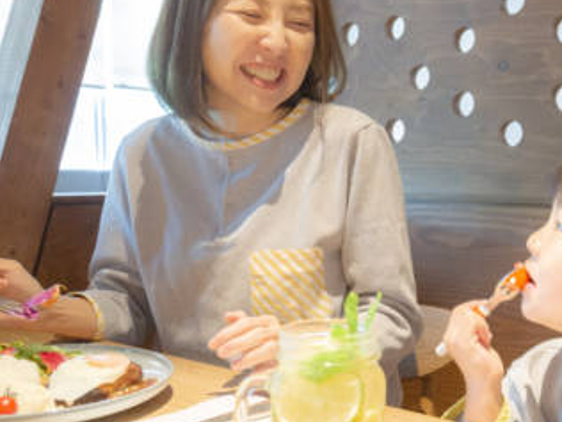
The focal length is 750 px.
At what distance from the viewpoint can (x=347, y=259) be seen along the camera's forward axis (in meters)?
1.49

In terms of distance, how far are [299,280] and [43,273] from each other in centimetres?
88

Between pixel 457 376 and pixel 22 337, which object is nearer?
pixel 22 337

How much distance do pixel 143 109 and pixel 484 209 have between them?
2.32m

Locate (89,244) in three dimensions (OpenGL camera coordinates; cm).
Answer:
(-51, -10, -214)

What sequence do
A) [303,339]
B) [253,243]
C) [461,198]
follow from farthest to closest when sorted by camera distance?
[461,198] → [253,243] → [303,339]

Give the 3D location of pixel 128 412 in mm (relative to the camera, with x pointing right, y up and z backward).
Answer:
(-206, -279, -1065)

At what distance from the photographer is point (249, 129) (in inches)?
64.6

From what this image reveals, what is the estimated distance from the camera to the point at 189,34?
1.54 meters

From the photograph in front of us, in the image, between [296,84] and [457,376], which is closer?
[296,84]

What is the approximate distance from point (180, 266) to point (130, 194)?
0.21 meters

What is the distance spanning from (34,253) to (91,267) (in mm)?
372

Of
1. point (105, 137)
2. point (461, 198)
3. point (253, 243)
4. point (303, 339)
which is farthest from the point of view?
point (105, 137)

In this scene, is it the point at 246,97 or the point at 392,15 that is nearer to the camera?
the point at 246,97

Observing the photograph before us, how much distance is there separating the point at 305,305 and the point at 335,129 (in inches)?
14.6

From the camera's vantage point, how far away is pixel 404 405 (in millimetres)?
2092

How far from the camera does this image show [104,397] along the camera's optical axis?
105 centimetres

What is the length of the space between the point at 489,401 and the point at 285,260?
53 centimetres

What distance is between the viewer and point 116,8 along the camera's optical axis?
3.74 meters

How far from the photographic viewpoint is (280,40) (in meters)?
1.45

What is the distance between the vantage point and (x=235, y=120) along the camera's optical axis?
1.64 metres

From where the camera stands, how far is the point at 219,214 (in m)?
1.58

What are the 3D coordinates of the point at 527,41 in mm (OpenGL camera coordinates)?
(644, 442, -1919)
